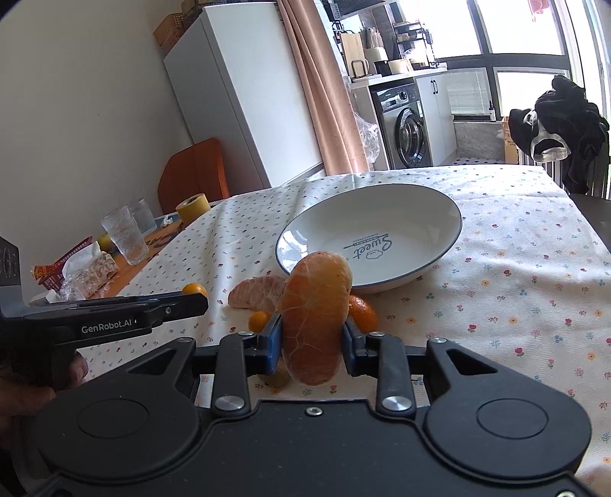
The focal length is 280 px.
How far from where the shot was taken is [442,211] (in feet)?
0.97

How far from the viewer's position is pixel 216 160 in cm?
112.9

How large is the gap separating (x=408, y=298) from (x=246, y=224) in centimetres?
34.8

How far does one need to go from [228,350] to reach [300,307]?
48 millimetres

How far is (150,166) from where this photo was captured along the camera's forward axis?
1235mm

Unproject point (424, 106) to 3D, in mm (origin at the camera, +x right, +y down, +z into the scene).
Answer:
(857, -1128, 1876)

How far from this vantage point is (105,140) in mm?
1027

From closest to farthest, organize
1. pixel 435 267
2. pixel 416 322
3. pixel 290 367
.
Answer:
pixel 290 367
pixel 416 322
pixel 435 267

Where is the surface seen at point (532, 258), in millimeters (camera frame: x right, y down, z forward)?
(220, 6, 225)

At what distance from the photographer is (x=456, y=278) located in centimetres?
24.4

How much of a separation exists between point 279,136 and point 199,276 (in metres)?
0.90

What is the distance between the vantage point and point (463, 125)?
2262 millimetres

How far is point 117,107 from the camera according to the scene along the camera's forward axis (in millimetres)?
1023

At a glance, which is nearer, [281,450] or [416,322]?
[281,450]

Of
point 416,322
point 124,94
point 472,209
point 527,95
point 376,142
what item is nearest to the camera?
point 416,322

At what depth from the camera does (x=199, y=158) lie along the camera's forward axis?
1192mm

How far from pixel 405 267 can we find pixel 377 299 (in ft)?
0.15

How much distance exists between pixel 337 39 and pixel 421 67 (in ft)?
3.56

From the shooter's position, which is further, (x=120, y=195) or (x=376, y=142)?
(x=376, y=142)

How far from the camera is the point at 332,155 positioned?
1304 mm

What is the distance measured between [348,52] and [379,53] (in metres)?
0.55

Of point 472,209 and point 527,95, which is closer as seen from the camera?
point 472,209

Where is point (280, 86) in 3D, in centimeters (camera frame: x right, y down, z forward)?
(-14.1, -71.2, 106.8)
